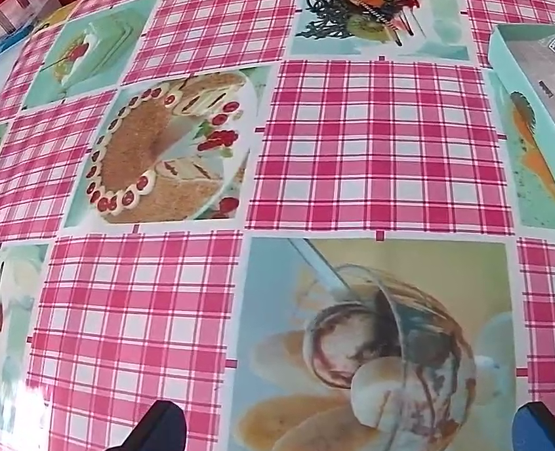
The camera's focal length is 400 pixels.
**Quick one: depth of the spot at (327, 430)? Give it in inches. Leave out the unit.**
5.5

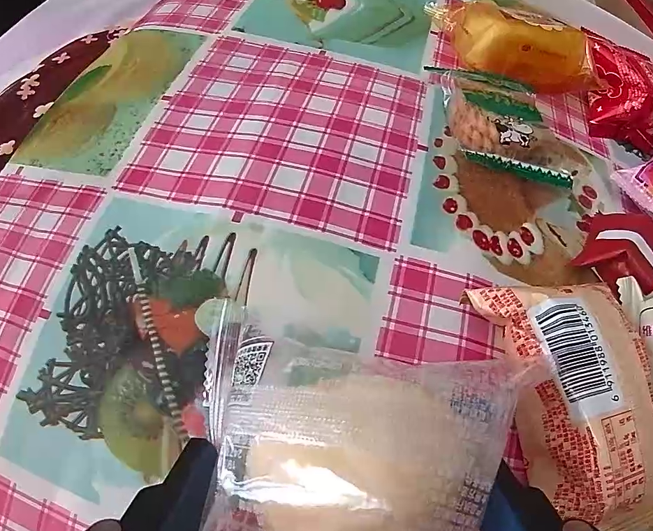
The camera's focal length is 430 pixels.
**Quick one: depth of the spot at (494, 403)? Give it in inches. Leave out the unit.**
3.7

